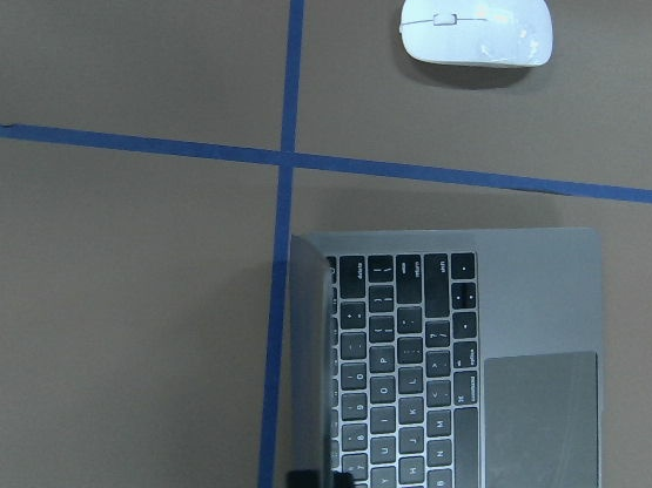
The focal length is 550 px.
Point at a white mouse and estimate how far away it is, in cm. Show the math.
Position in the image: (461, 24)
Opposite edges: (401, 24), (551, 24)
Apparent span = 551 − 401 = 150 px
True span ≈ 10.7 cm
Distance from the camera = focal length × true span / apparent span = 550 × 10.7 / 150 = 39.2 cm
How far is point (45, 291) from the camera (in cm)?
34.4
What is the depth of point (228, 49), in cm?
37.3
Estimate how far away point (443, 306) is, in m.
0.344
